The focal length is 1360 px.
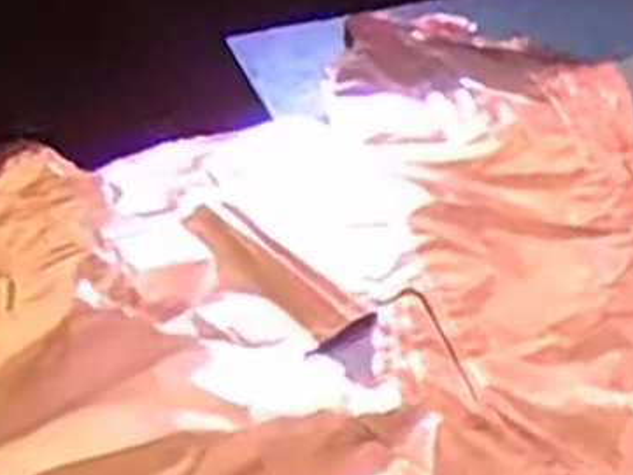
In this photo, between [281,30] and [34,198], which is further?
[281,30]

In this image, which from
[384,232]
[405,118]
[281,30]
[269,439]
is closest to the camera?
[269,439]

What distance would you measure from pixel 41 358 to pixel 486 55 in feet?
1.033

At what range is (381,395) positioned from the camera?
56.4 cm

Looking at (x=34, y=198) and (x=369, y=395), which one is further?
(x=34, y=198)

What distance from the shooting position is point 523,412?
558 millimetres

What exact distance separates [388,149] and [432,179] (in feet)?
0.087

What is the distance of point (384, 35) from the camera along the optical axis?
789 millimetres

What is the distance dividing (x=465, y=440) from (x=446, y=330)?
7.0 cm

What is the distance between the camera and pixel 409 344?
58.8 cm

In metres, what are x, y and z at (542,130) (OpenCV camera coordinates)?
(0.115, -0.055, 0.692)

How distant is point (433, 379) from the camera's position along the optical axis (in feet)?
1.882

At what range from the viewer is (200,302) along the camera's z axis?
1.948ft

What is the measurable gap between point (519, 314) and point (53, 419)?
19.9cm

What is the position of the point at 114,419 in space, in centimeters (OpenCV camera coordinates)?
(-7.7, 7.1, 55.5)

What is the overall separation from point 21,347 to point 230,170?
0.128m

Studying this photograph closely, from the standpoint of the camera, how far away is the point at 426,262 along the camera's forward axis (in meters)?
0.622

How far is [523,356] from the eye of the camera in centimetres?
58.7

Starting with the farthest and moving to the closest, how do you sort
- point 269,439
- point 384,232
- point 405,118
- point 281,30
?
point 281,30 → point 405,118 → point 384,232 → point 269,439

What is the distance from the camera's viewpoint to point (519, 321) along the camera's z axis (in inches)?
23.55

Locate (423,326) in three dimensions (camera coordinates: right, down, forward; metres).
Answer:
(0.047, 0.039, 0.595)

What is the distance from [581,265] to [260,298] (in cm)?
15.0

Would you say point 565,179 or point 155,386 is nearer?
point 155,386
